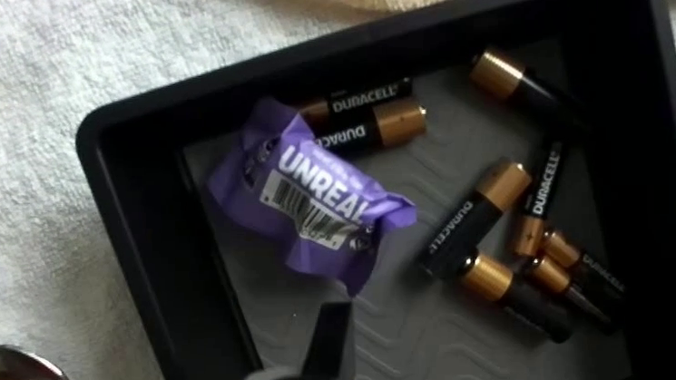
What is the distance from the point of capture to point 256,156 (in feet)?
0.70

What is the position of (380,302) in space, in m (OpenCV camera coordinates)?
(0.016, 0.042, 0.245)

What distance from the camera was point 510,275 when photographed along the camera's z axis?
0.760ft

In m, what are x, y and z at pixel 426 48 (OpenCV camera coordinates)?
(0.027, -0.043, 0.205)

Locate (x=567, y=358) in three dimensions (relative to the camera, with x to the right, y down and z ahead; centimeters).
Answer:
(9.0, 6.6, 25.0)

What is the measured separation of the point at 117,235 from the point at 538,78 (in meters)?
0.14

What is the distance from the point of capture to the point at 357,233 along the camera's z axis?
0.690 ft

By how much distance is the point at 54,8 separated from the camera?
0.755 ft

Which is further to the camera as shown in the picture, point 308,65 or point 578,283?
point 578,283

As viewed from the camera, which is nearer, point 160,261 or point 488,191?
point 160,261

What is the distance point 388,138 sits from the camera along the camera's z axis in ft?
0.73

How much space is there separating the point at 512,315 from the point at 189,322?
0.11 meters

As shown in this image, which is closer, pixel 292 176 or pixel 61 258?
pixel 292 176

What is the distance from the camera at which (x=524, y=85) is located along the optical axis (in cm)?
22.2

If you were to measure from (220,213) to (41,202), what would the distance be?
2.35 inches

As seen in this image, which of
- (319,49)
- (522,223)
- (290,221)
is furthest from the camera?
(522,223)

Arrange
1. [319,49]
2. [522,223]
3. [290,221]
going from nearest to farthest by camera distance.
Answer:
[319,49] < [290,221] < [522,223]

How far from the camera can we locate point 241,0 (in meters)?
0.23

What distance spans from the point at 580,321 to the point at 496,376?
0.04 metres

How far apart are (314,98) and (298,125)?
20 mm

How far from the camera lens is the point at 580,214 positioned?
9.51 inches

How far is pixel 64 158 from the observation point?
0.24 metres

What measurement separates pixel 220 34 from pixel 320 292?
96 mm
